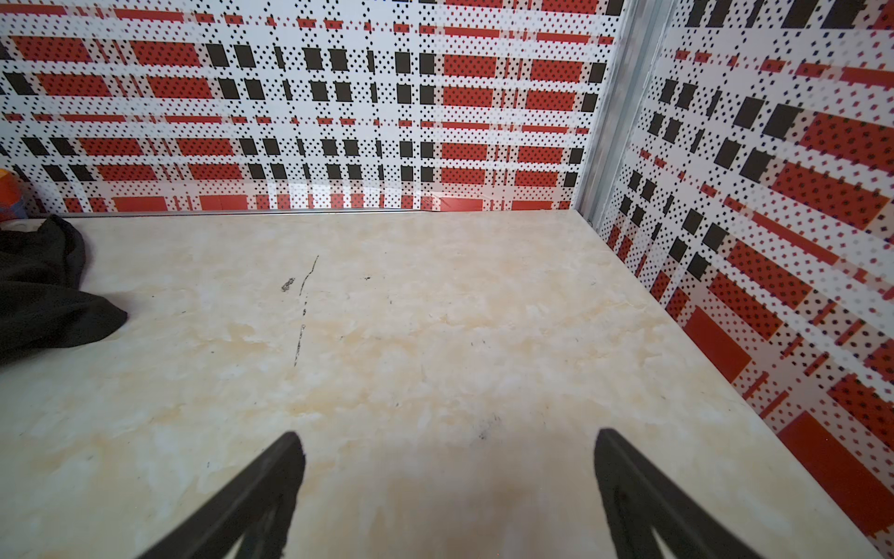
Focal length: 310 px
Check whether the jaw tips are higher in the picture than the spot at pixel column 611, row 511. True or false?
True.

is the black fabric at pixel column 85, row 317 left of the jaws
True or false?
True.

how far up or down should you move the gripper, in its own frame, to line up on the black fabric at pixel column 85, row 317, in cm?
Go 5 centimeters down.

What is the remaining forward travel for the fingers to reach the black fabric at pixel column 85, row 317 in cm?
Around 15 centimeters forward.

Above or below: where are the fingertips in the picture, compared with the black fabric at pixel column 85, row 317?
The fingertips appear below the black fabric at pixel column 85, row 317 in the picture.

